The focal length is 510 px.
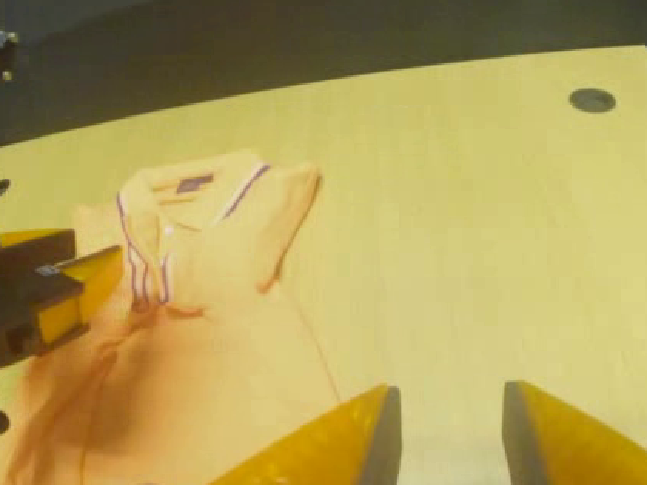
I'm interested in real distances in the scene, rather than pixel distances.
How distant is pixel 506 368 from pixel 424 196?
0.652ft

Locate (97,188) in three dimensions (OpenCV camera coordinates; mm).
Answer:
(-294, -66, 585)

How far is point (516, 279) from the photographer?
338 millimetres

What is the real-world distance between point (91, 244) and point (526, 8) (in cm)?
61.1

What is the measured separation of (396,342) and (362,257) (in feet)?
0.304

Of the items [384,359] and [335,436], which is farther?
[384,359]

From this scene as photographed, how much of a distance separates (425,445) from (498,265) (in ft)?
0.532

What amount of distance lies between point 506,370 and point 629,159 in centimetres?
26.4

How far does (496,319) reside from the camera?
12.63 inches

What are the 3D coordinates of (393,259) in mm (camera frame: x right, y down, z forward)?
(55, 15, 388)

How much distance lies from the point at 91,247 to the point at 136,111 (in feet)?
1.130

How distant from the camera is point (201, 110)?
672mm

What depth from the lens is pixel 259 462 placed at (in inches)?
4.35

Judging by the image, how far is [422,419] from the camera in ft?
0.943

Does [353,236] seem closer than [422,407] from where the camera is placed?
No

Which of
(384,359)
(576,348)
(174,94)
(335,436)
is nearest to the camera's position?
(335,436)

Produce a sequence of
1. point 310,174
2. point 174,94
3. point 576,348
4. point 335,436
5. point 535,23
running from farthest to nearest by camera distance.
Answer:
point 174,94 > point 535,23 > point 310,174 > point 576,348 > point 335,436

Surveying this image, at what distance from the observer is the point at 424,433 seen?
0.280 metres

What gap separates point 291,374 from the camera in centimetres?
32.9

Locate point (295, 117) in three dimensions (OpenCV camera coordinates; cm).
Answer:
(-3.9, -17.2, 59.3)

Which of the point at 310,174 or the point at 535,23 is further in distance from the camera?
the point at 535,23

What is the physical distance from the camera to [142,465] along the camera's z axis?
0.304m

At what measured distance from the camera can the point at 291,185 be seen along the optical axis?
0.448 meters
